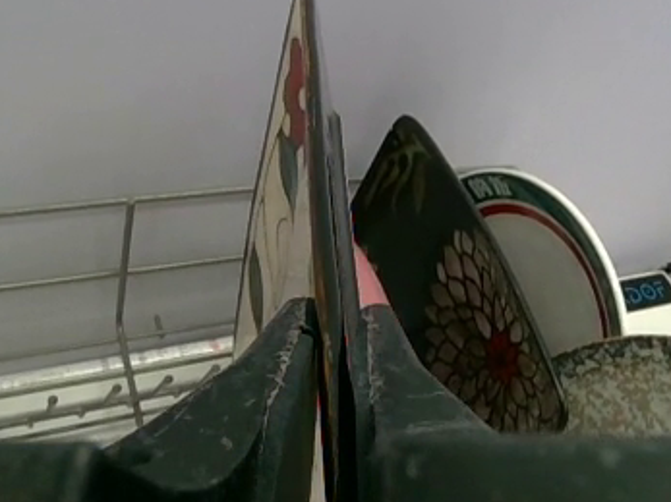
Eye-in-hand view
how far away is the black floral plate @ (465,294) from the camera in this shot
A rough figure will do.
Approx. 16 in
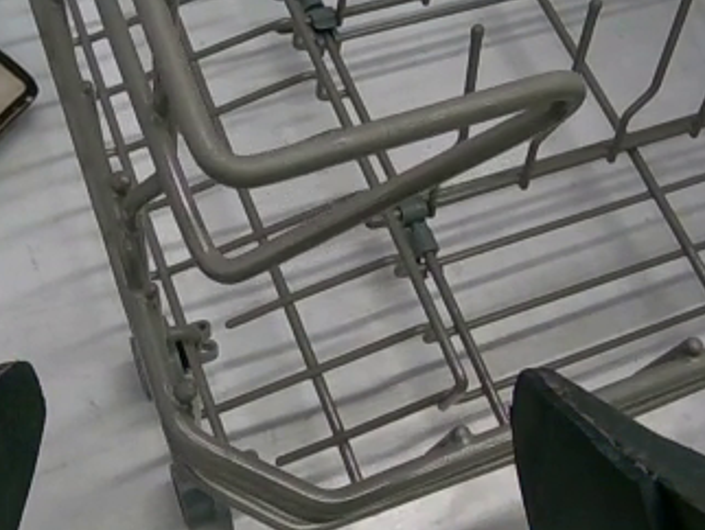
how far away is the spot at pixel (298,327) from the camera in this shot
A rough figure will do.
Approx. 14 in
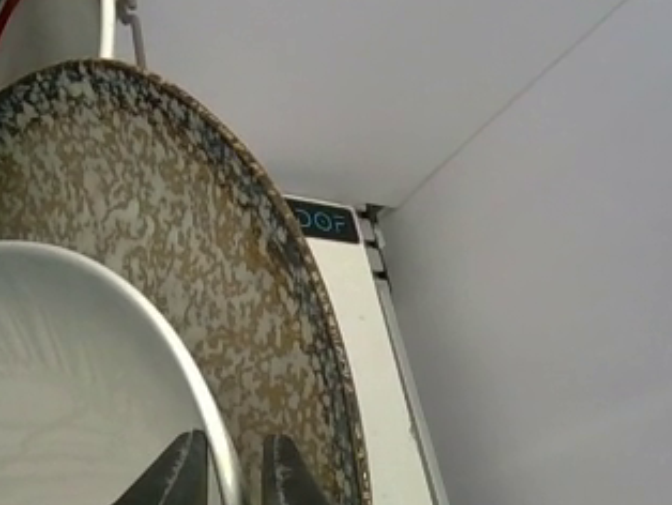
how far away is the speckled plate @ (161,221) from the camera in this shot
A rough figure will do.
Approx. 10 in
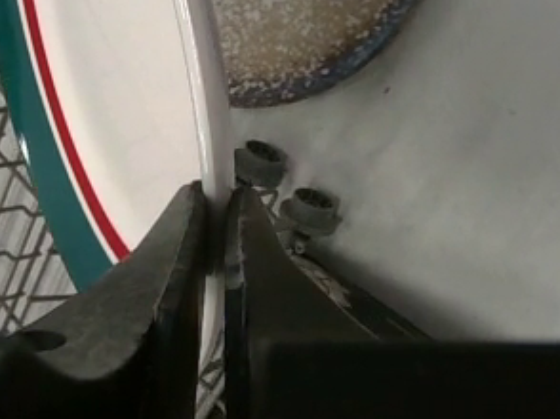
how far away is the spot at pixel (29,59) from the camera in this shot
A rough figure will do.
Approx. 10 in
